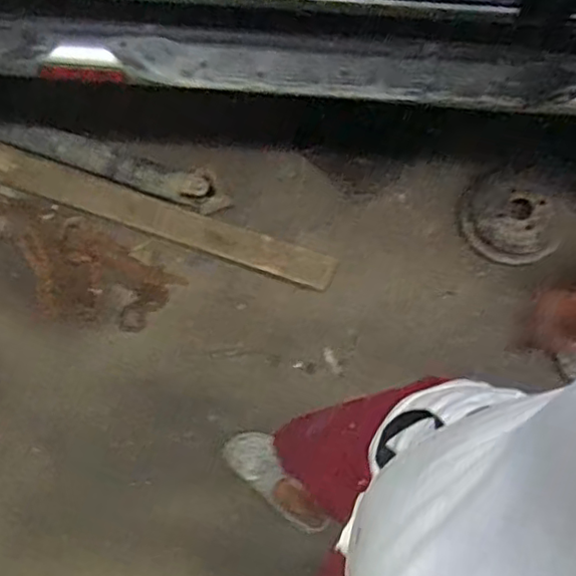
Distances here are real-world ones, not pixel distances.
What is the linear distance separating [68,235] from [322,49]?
2.569 ft

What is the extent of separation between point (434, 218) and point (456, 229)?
0.199ft

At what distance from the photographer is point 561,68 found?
1.22 meters

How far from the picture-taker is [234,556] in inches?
52.98

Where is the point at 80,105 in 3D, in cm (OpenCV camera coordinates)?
(-55.3, -47.4, 163.3)

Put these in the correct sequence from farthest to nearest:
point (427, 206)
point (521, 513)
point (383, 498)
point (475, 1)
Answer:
1. point (427, 206)
2. point (475, 1)
3. point (383, 498)
4. point (521, 513)

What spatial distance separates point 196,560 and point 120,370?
0.50 meters

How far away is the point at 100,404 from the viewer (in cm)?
146.7

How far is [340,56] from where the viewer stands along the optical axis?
123.0 cm

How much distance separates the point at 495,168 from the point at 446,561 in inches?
52.81

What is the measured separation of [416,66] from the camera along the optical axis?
124.9 centimetres

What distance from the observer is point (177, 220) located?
1581 mm

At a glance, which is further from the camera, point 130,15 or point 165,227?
point 165,227

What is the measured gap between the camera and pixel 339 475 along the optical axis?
82.2 cm

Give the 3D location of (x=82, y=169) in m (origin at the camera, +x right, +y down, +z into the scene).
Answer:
(-0.543, -0.308, 1.600)

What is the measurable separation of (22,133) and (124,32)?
0.59 meters

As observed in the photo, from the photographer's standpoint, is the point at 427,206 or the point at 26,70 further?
the point at 427,206

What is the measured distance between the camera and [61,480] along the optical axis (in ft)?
4.53

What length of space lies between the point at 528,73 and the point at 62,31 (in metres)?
0.84

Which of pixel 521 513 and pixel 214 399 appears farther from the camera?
pixel 214 399

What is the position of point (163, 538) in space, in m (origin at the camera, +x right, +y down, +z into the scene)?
(-0.294, 0.592, 1.357)

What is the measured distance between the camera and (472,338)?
1.59 metres

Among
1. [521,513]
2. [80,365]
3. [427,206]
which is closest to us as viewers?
[521,513]
